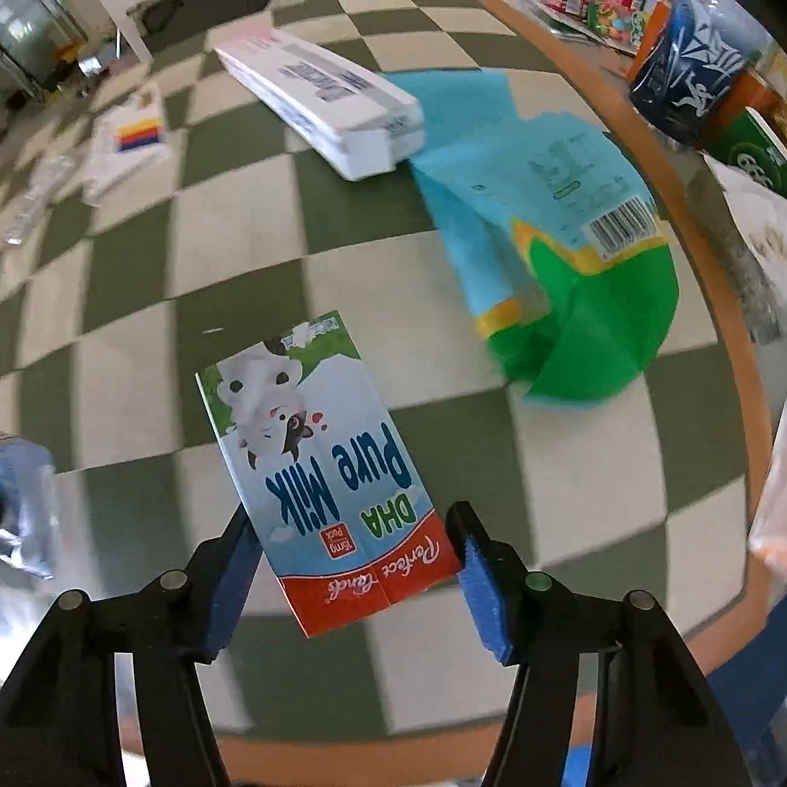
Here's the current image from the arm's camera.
Query: How wide is the flattened milk carton where the fingers would close on it in mm?
Result: 50
Query: How far does the camera sit from the long white box in mm?
Result: 143
